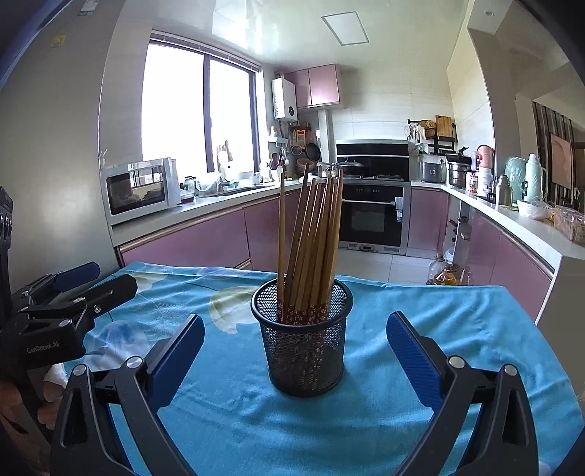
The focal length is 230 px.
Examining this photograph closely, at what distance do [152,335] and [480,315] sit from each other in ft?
1.67

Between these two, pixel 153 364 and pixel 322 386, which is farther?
pixel 322 386

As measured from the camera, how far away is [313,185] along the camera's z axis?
241 millimetres

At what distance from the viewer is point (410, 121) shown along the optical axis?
210.5cm

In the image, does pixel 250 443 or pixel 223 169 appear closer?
pixel 250 443

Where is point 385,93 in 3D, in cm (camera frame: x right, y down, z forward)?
(114.0, -198.9, 209.4)

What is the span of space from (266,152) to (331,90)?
1.13m

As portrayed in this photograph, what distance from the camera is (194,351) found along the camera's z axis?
0.09 metres

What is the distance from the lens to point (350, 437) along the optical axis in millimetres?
141

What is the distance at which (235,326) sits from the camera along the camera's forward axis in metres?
0.31

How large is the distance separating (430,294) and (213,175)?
5.351 feet

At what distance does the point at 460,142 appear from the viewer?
5.898 ft

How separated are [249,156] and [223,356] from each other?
7.929 feet

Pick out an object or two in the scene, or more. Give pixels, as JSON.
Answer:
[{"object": "blue cloth", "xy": [421, 432]}, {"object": "black mesh holder", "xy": [305, 348]}]

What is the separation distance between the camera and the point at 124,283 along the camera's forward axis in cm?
11.9

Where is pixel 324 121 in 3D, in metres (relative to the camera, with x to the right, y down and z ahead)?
(0.396, -1.698, 2.527)

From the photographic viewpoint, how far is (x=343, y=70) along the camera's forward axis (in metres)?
2.16

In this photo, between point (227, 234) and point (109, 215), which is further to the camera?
point (227, 234)
